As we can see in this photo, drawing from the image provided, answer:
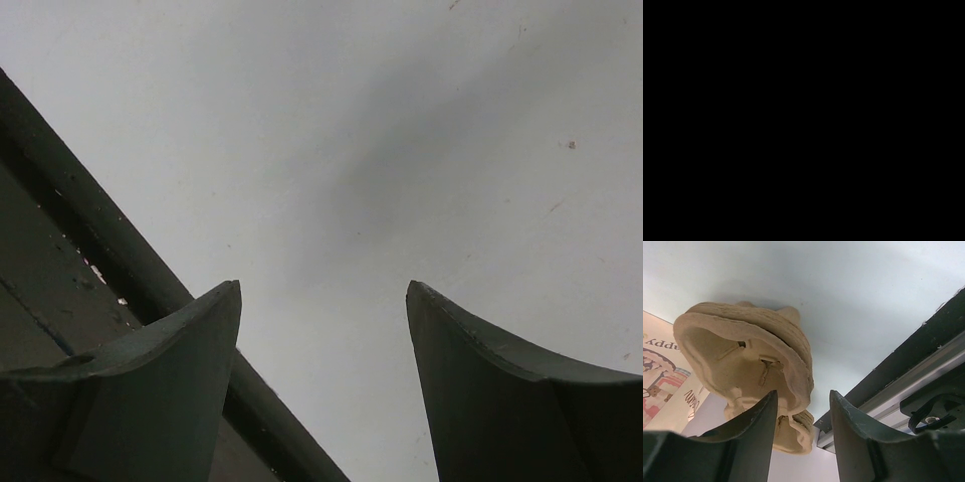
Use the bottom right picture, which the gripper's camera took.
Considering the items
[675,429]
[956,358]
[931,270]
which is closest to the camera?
[931,270]

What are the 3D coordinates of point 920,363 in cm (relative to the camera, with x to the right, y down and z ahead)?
(11.7, 0.1, 19.9)

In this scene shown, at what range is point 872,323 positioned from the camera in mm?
162

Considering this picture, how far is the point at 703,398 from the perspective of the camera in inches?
11.45

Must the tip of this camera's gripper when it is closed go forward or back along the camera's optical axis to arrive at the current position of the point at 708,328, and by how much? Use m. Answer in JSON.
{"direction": "back", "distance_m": 0.021}

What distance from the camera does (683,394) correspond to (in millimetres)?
206

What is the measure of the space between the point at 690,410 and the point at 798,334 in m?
0.194

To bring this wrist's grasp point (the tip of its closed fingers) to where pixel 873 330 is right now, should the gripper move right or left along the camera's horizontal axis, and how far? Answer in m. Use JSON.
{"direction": "right", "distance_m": 0.059}

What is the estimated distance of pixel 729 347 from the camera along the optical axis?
16.0 centimetres

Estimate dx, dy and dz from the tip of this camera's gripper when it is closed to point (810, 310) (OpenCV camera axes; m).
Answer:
(0.006, -0.063, 0.019)

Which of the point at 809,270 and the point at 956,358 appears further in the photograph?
the point at 956,358

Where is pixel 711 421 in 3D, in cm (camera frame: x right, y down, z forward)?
(-16.6, 10.2, 34.4)

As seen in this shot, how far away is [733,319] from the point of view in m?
0.126

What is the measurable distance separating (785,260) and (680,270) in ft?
0.334

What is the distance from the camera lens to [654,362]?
197mm

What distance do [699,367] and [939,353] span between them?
0.210 m

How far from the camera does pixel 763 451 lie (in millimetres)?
102

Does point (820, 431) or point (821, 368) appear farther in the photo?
point (820, 431)

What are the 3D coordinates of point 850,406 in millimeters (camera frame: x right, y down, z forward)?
(23, 22, 100)

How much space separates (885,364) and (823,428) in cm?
19.9

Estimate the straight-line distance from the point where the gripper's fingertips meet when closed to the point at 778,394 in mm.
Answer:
36

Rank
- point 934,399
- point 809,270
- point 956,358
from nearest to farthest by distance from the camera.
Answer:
point 809,270 < point 956,358 < point 934,399

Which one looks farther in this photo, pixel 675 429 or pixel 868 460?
pixel 675 429

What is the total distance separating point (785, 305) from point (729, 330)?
0.062m

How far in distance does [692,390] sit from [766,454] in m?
0.161

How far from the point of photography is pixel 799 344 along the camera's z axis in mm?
133

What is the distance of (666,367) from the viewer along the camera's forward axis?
0.199 m
